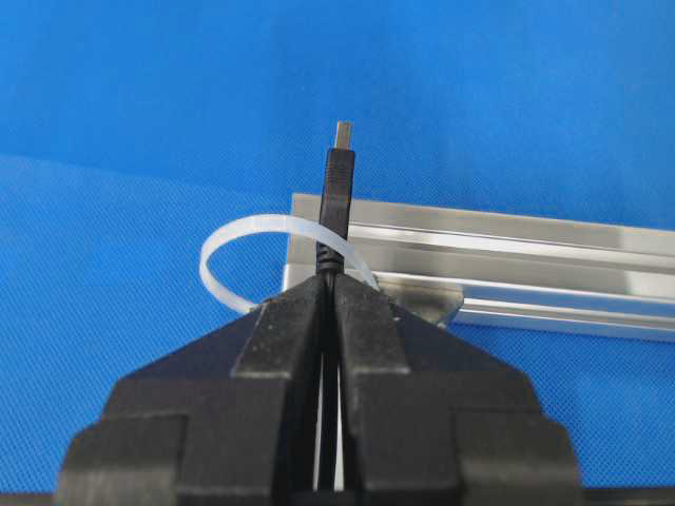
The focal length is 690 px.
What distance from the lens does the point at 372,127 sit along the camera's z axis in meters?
0.29

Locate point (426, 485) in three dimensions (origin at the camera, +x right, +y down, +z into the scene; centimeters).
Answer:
(1.1, 2.5, 7.7)

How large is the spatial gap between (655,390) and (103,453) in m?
0.21

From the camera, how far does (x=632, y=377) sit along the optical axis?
236 millimetres

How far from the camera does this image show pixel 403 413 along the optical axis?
82mm

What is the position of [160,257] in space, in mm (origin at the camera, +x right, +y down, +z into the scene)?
(-61, -2, 242)

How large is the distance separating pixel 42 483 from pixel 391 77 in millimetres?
210

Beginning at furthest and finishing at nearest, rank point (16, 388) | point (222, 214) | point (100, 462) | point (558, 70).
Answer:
point (558, 70)
point (222, 214)
point (16, 388)
point (100, 462)

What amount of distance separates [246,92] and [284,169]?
0.144 ft

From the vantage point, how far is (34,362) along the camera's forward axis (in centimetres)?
21.7

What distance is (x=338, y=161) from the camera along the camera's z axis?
0.520ft

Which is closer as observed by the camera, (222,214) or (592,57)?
(222,214)

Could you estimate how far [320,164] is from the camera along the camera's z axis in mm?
272

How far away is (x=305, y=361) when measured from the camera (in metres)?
0.12

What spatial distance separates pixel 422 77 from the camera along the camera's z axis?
11.99 inches

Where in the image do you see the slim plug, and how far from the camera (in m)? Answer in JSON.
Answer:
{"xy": [338, 194], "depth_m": 0.155}

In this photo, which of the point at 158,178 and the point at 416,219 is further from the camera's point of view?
the point at 158,178
